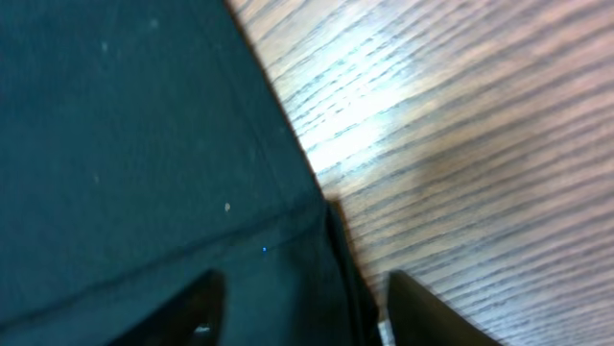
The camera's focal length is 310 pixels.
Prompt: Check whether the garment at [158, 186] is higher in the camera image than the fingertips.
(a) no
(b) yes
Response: b

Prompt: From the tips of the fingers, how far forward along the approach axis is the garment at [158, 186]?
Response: 3 in

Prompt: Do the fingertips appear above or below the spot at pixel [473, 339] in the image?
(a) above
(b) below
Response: a

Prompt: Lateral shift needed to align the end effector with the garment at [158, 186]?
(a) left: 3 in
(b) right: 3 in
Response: a

